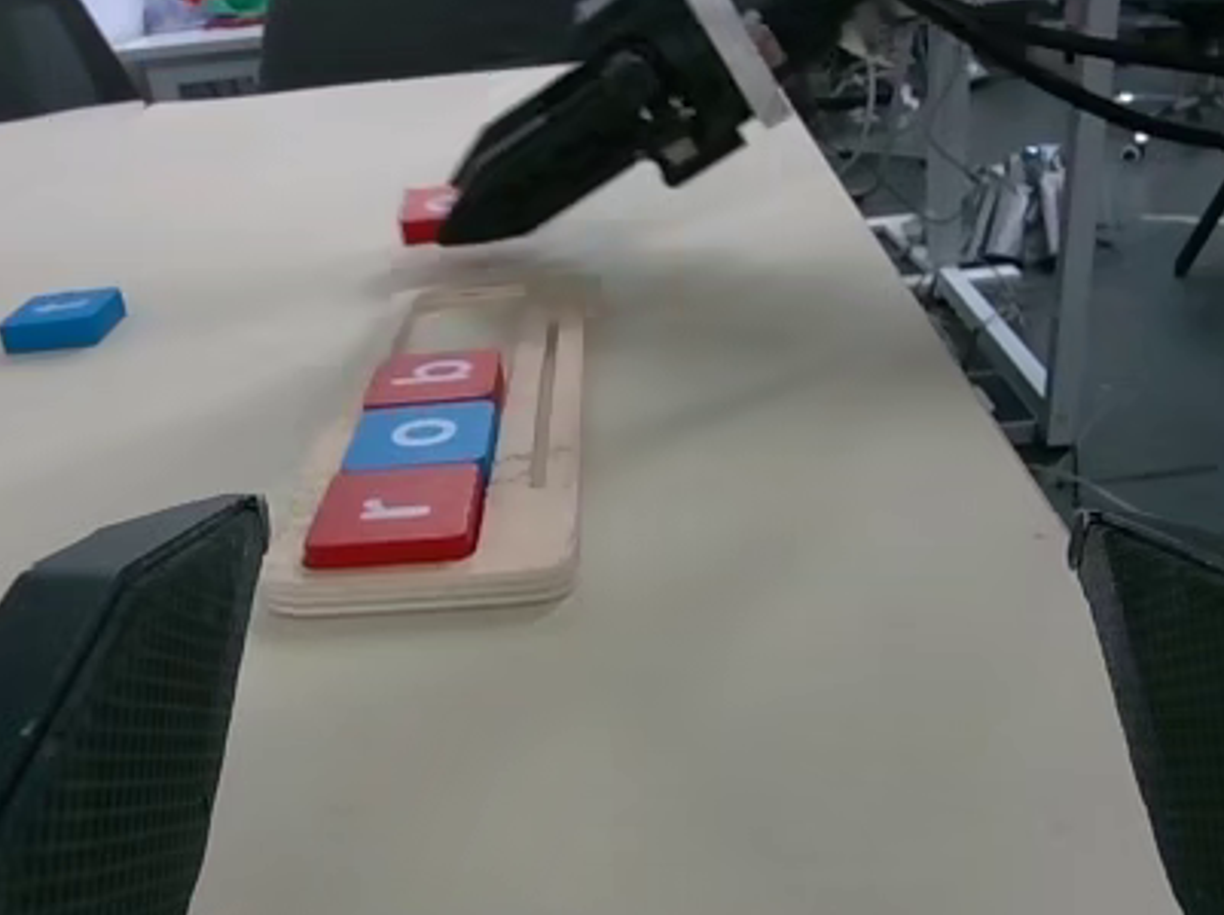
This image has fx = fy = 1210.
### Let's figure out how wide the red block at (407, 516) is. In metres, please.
0.034 metres

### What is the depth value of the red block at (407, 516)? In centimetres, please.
24.0 centimetres

